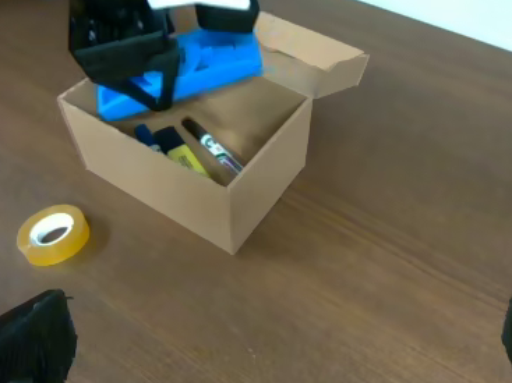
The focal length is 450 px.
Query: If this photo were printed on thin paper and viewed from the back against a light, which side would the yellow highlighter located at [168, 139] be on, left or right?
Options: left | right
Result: right
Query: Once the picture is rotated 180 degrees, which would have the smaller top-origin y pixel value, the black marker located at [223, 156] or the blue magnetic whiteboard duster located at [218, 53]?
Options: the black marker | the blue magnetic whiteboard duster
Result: the black marker
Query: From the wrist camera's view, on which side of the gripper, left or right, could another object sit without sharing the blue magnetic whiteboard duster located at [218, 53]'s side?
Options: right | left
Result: right
